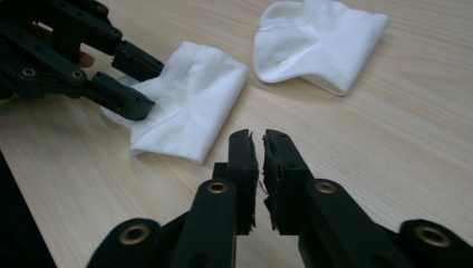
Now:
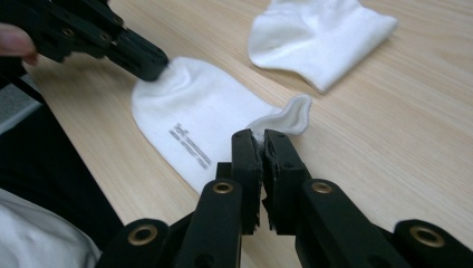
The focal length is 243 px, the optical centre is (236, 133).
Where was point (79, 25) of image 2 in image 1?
moved
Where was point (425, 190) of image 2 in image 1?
[386, 194]
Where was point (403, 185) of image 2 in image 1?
[363, 191]
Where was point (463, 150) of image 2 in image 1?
[421, 149]
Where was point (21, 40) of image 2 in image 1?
out of view
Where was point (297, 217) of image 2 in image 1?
on the gripper
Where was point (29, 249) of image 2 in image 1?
out of view
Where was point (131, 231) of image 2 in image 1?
on the gripper
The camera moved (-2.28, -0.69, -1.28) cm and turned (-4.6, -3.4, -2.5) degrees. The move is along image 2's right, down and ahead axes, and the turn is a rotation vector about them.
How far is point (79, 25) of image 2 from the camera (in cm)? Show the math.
Same point in image 1: it moved, so can't triangulate
Estimated depth ≈ 16.9 cm
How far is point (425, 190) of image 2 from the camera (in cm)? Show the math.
Same point in image 1: (386, 194)
Lens distortion: small
With the camera's turn undone = (386, 194) rotated by (4.6, 3.4, 2.5) degrees = (401, 182)
Disparity in x = 401 - 425 = -24 px
Pixels from centre = 401 - 236 = 165 px
Depth = (focal length · move right - pixels from centre · move ahead) / disparity = (243 · (-2.28) - 165 · (-1.28)) / (-24) = (-554.04 - (-211.2)) / (-24) = -342.84 / (-24) = 14.3 cm
